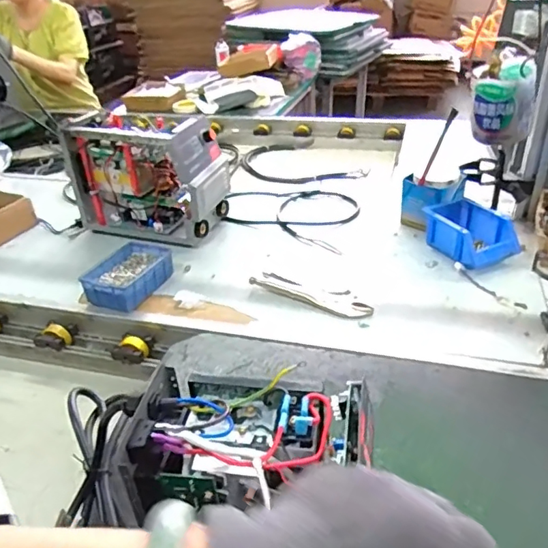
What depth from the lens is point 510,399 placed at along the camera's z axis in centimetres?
65.5

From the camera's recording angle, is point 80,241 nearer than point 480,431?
No

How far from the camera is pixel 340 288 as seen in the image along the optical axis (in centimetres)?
87.5

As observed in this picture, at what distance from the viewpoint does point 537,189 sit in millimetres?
1025

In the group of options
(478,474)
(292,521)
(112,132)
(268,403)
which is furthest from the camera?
(112,132)

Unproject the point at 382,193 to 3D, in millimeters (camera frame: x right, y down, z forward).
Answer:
(279, -207, 1335)

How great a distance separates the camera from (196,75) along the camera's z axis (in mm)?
2197

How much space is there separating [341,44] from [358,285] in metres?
1.824

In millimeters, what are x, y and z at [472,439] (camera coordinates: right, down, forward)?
(233, 195, 607)

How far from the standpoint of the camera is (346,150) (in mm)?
1736

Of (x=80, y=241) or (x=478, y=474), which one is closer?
(x=478, y=474)

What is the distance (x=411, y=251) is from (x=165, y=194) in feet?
1.632

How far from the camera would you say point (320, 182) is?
1473 millimetres

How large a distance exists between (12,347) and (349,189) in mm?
892

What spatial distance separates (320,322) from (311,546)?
612 millimetres

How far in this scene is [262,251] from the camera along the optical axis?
1.007m

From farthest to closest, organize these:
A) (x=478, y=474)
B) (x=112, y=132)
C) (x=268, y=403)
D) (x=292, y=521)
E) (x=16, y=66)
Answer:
(x=16, y=66)
(x=112, y=132)
(x=478, y=474)
(x=268, y=403)
(x=292, y=521)

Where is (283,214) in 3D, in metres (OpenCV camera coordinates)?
(0.020, -0.132, 1.145)

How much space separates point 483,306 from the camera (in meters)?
0.822

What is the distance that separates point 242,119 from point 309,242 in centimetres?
99.6

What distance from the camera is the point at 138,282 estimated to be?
867mm

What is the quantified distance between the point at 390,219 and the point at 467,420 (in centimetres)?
57.4

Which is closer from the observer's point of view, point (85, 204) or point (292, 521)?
point (292, 521)
